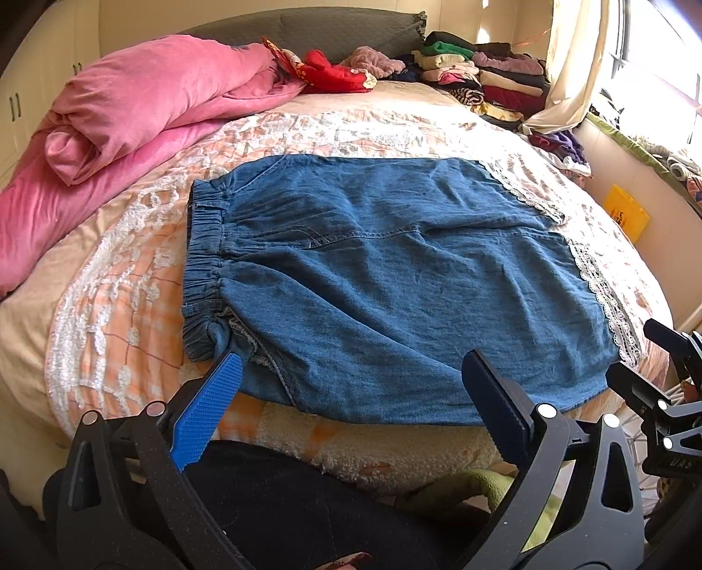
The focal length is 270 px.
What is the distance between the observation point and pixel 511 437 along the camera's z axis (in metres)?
0.062

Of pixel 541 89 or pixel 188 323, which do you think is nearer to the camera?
pixel 188 323

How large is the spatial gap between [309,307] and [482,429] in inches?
6.73

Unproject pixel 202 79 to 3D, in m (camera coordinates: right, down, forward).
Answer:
(-0.301, -0.411, 0.374)

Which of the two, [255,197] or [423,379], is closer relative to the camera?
[423,379]

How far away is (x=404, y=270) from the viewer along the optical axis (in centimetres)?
23.5

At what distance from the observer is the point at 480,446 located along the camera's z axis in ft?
0.580

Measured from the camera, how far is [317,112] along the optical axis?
663 millimetres

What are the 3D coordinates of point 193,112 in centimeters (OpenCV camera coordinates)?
(-35.6, -38.3, 44.8)

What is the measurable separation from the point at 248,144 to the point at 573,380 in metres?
0.584

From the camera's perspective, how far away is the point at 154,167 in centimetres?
44.1

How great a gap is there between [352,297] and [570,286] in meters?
0.245

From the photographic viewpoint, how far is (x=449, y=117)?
0.712 meters

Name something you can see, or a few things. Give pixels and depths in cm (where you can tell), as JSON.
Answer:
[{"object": "yellow bag", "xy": [625, 215]}, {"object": "rolled pink duvet", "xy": [132, 114]}, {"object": "red garment", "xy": [334, 73], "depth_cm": 82.6}]

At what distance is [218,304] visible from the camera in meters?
0.186

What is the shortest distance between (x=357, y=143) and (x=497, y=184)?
24.8 centimetres

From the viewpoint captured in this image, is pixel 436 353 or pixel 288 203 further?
pixel 288 203

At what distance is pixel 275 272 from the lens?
213mm
